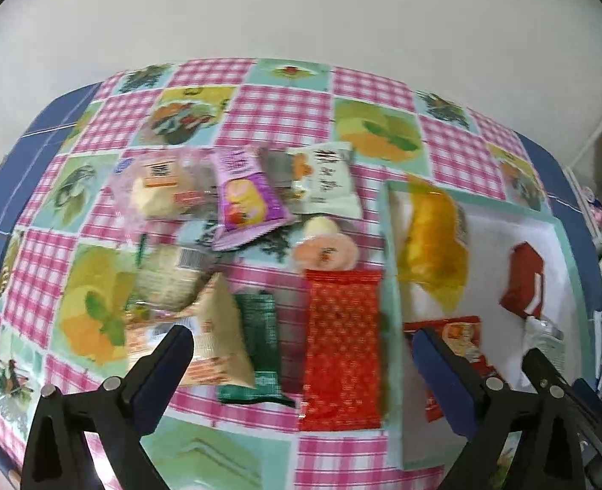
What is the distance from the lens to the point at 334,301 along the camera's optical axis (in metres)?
0.186

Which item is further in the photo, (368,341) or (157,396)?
(368,341)

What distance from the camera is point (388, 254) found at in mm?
197

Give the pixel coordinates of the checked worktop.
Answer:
(285, 105)

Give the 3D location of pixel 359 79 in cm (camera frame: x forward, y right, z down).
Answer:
(33.6, 9.0, -25.4)

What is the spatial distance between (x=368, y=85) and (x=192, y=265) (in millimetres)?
345

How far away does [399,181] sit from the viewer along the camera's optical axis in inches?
8.53

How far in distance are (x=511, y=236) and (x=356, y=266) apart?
0.699 feet

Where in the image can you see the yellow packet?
[431,237]

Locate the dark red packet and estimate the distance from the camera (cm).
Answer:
[523,281], 18.8 cm

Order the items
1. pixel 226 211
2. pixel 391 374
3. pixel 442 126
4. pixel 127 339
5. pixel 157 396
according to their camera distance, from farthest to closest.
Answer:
pixel 442 126 > pixel 226 211 > pixel 391 374 > pixel 127 339 > pixel 157 396

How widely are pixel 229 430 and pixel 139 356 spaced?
82 millimetres

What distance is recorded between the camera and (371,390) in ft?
0.525

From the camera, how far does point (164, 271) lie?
0.177 m

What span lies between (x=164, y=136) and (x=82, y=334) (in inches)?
9.31

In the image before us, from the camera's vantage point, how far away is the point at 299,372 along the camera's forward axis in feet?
0.565

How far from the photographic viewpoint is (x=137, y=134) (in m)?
0.269

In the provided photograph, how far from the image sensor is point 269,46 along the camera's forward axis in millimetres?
329

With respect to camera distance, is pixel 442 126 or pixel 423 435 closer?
pixel 423 435

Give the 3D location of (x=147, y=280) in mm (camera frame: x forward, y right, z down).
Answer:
(173, -116, 26)

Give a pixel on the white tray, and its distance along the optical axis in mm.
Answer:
[393, 345], 169 mm
